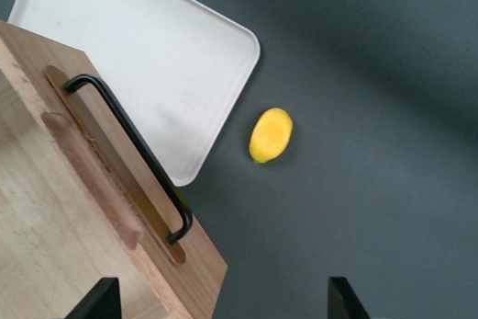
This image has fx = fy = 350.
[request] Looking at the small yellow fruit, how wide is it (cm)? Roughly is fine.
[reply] 6
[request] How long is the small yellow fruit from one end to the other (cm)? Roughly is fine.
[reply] 8
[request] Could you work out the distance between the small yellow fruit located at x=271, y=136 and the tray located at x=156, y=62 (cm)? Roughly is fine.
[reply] 22
